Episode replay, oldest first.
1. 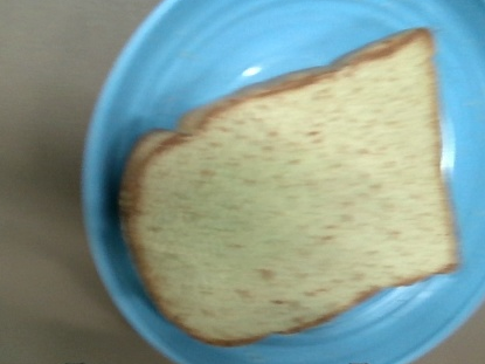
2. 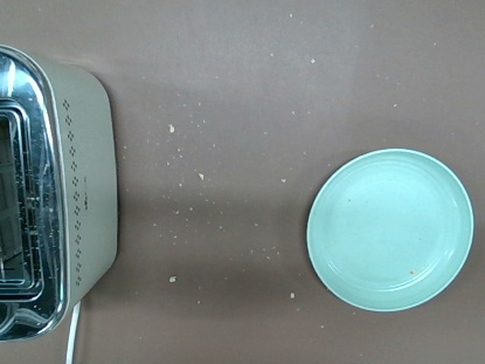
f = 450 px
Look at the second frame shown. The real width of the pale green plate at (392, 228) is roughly 20.0 cm.
